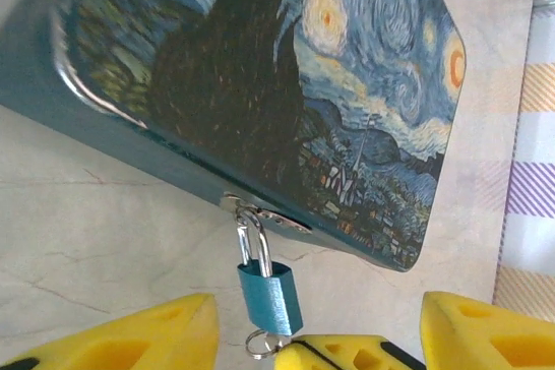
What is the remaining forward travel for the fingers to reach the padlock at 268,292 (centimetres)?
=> ~4.0 centimetres
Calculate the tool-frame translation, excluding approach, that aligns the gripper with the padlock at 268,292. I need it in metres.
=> 0.017 metres to the left, 0.032 metres down
